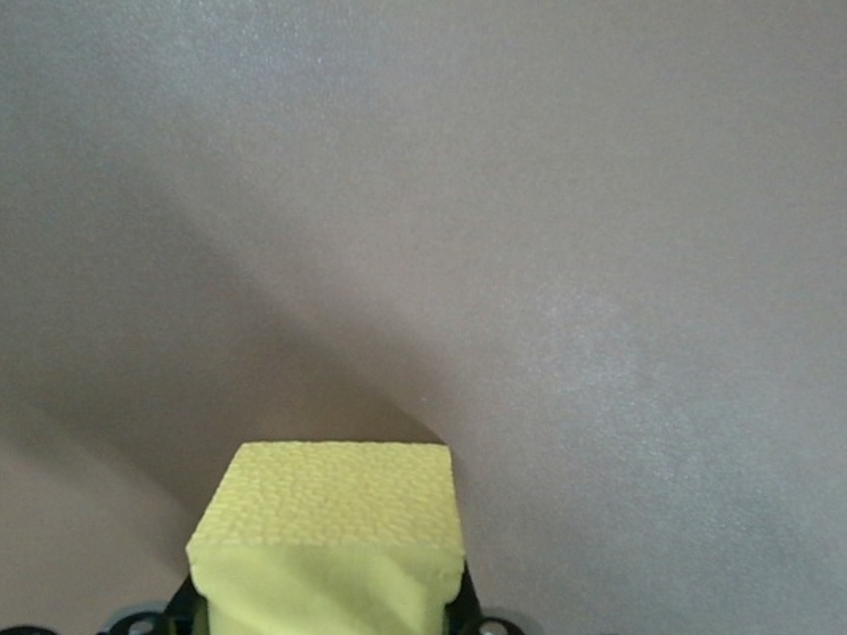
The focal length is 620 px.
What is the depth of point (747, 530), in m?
0.181
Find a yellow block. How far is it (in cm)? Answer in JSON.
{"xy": [327, 548], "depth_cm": 12.2}
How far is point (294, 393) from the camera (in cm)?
17.7
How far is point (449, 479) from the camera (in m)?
0.153
